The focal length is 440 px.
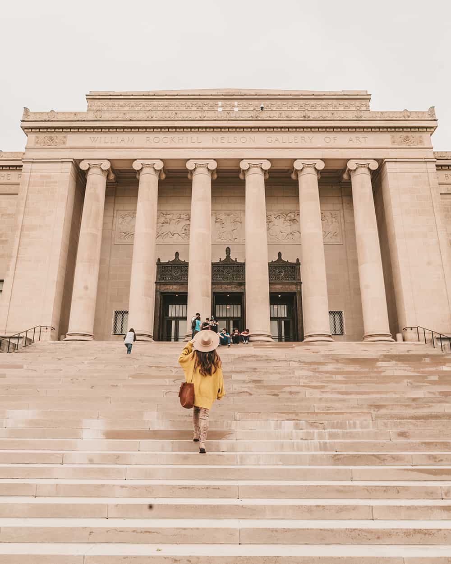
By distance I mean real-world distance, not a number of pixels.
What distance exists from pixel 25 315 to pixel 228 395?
16.1 m

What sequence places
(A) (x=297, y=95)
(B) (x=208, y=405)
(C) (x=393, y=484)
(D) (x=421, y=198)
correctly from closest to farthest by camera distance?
(C) (x=393, y=484) → (B) (x=208, y=405) → (D) (x=421, y=198) → (A) (x=297, y=95)

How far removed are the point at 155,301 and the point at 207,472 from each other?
21.1 m

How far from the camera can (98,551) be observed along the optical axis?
17.1 feet

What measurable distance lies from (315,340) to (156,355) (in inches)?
363

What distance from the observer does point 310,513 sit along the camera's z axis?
6.22 metres

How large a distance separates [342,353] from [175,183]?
17.6m

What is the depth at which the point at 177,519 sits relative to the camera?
20.2ft

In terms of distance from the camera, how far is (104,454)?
8.12m

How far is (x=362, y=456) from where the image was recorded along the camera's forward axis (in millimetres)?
8172

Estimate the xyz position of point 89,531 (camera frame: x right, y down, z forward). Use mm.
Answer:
(-1759, 3219, 5621)

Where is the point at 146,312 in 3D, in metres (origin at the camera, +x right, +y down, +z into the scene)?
(-4.37, 1.71, 24.09)

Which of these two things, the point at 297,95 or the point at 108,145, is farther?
the point at 297,95

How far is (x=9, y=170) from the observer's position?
98.1ft

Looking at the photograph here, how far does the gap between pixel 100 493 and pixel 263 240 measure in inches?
782

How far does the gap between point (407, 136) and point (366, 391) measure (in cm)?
2039

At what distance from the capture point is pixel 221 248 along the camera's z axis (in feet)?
96.8

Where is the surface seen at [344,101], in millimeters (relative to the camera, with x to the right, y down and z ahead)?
(9099, -13778, 33250)

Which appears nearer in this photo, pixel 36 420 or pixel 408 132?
pixel 36 420

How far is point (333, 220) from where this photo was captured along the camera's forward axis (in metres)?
30.2

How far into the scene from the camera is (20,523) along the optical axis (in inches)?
230

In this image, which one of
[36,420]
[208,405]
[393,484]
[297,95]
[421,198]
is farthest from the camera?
[297,95]
